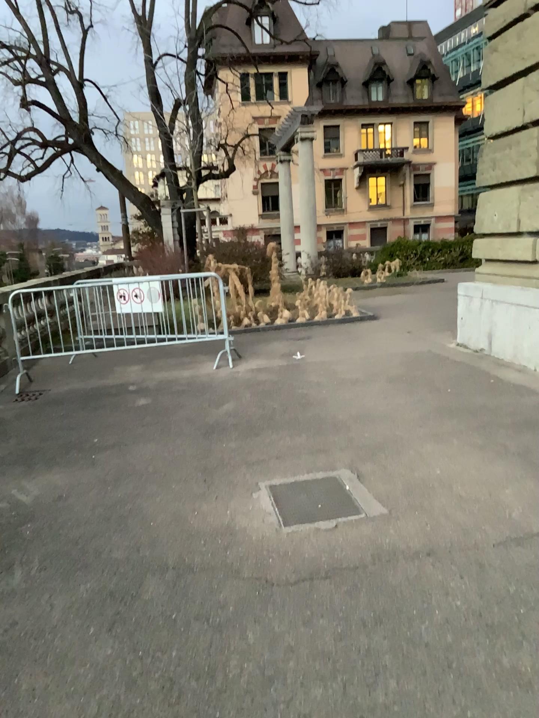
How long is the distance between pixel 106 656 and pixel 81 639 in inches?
6.7

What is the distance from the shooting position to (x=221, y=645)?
7.09 ft

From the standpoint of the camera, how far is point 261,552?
110 inches

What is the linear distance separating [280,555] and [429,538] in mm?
696

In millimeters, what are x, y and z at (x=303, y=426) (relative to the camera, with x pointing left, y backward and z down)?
(-270, -4613, 583)

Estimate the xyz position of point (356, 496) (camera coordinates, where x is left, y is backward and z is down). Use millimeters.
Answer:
(-487, -3291, 803)

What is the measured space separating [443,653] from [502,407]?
293 centimetres

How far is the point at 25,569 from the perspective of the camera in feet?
9.36

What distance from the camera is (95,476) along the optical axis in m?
3.94

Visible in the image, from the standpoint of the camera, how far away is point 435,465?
3604mm

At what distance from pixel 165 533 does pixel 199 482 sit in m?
0.65

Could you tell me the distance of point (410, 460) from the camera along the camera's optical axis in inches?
147

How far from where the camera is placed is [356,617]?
225 cm

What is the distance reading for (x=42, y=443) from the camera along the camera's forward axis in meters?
4.77

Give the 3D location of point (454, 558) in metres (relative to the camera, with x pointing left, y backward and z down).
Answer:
(-0.81, -2.58, 0.90)

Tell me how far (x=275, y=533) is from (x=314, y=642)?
855 millimetres

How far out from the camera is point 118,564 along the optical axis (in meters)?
2.82
